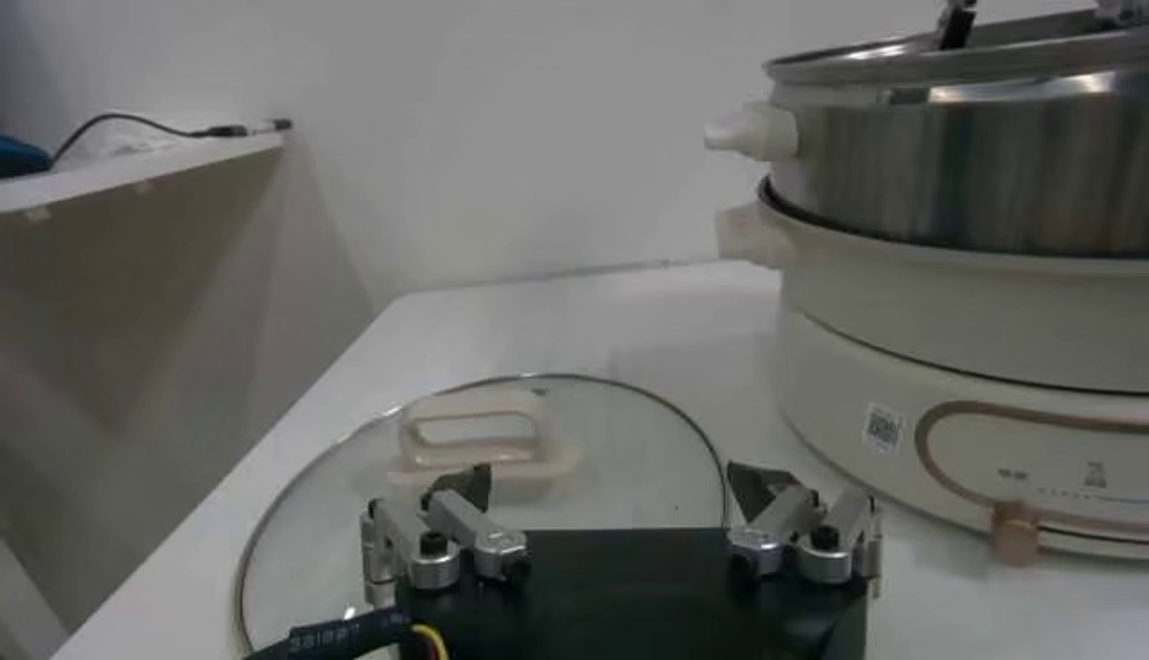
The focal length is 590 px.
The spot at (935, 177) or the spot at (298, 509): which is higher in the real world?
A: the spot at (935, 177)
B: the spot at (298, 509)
A
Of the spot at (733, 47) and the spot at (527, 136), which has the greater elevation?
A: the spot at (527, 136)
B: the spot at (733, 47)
B
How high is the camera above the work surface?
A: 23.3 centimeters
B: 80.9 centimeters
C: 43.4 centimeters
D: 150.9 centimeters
A
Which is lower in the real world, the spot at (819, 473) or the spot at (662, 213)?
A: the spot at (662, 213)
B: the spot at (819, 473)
B
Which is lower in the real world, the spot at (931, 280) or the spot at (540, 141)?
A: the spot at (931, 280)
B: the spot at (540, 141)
A
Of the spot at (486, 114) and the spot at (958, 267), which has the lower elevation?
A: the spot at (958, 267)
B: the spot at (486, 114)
A
